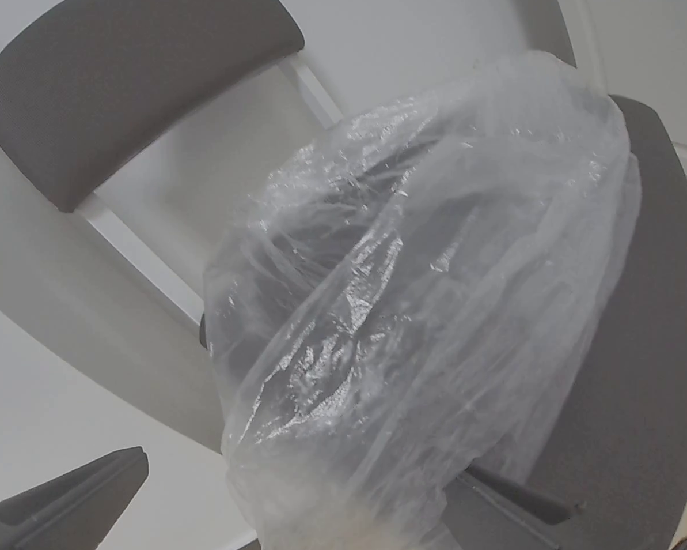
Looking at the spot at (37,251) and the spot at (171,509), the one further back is the spot at (171,509).
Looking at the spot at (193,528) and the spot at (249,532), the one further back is the spot at (249,532).
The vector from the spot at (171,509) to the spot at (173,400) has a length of 173mm.
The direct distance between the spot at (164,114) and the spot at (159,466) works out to 386mm.
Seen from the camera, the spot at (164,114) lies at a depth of 250mm.
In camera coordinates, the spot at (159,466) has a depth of 250mm.
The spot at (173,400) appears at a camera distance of 286mm.
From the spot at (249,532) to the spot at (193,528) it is 109mm.
